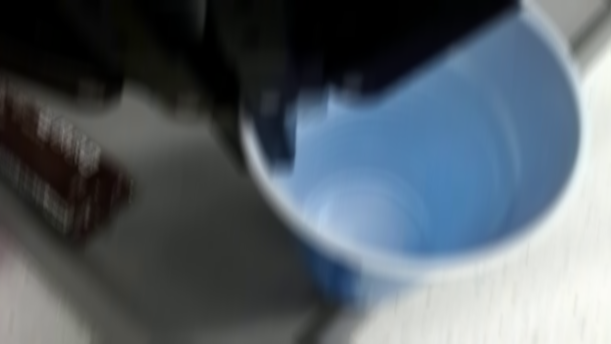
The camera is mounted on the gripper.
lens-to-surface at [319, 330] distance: 10.0 in.
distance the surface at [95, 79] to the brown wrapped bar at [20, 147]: 7.0 in.
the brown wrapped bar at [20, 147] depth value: 11.0 in.
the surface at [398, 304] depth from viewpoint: 10.9 in.
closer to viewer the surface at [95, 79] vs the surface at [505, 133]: The surface at [95, 79].
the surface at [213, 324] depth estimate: 10.6 in.
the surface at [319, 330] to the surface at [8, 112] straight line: 6.8 in.
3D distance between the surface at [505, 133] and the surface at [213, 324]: 6.1 in.
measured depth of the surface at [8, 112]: 11.2 in.
